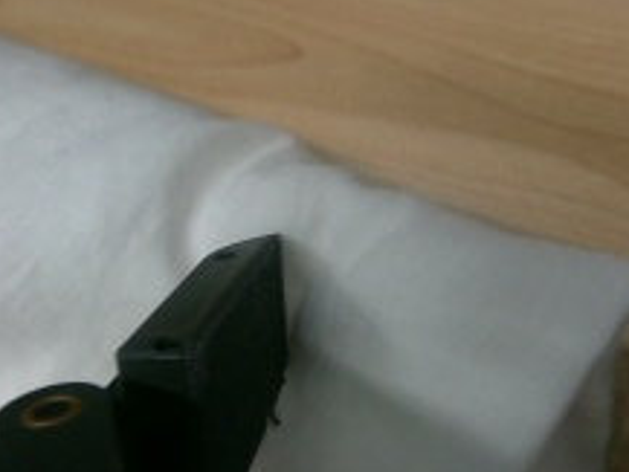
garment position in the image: (21, 241)
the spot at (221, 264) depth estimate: 10 cm
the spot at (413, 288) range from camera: 12 cm
